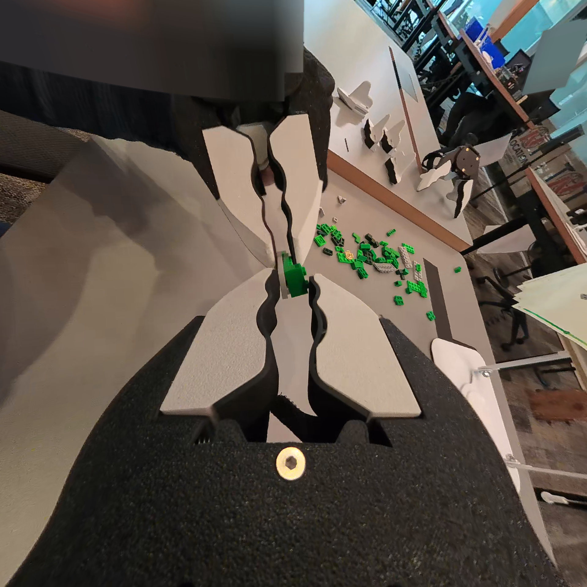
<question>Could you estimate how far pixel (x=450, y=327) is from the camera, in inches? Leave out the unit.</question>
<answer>19.1</answer>
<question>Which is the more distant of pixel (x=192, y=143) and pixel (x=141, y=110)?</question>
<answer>pixel (x=141, y=110)</answer>
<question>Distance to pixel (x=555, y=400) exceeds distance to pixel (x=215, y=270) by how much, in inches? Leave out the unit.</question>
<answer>58.9</answer>
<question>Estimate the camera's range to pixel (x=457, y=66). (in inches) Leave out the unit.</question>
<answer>117.1</answer>
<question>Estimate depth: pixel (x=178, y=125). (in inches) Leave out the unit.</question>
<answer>5.7</answer>
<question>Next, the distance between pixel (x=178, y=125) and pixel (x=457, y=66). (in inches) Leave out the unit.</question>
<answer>172.5</answer>
